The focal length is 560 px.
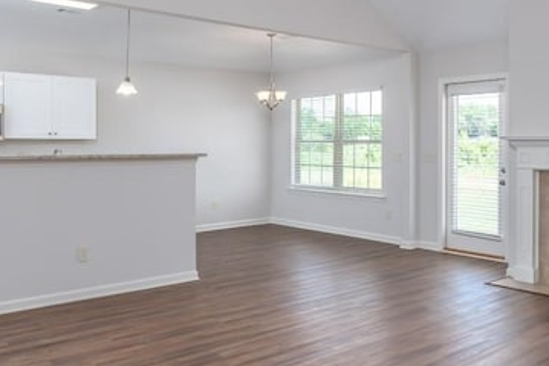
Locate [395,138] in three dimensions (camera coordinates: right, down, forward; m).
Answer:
(1.64, -0.61, 7.52)

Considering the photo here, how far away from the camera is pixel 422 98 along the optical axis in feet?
23.2

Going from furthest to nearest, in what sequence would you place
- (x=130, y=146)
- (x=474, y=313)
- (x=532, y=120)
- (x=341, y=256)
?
(x=130, y=146) → (x=341, y=256) → (x=532, y=120) → (x=474, y=313)

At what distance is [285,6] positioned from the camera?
5284 mm

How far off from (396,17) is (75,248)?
430cm

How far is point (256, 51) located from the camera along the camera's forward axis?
8.08 meters

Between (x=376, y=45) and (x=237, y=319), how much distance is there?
3685mm

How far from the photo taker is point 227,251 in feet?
22.9

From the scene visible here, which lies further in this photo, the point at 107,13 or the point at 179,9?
the point at 107,13

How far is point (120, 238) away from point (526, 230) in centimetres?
382

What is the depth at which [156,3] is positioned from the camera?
4418mm

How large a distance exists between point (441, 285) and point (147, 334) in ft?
9.13

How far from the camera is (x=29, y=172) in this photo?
181 inches

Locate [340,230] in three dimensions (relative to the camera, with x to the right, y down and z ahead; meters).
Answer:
(0.98, 0.69, 8.32)

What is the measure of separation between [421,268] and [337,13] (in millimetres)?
2879

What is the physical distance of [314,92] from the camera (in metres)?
8.75

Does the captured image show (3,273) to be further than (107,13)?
No

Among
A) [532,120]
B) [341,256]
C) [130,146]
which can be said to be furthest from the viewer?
[130,146]

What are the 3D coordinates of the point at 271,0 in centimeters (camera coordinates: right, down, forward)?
(-3, -173, 517)

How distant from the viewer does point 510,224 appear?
19.3 feet

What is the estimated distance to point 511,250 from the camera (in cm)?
572

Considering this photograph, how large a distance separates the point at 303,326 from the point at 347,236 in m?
4.07

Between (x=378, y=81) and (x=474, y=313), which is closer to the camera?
(x=474, y=313)
